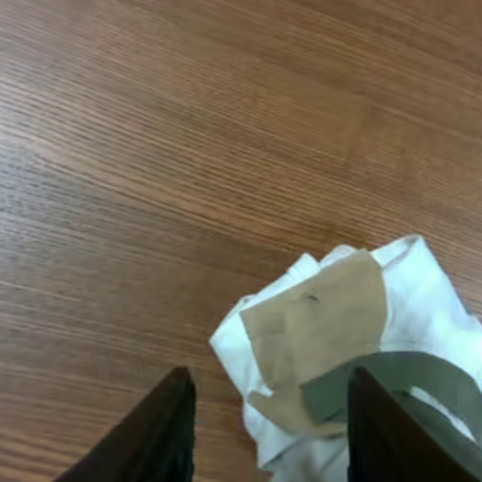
* **required lateral move for the white cloth @ [432, 326]:** right
* **the white cloth @ [432, 326] depth:** 21.9 cm
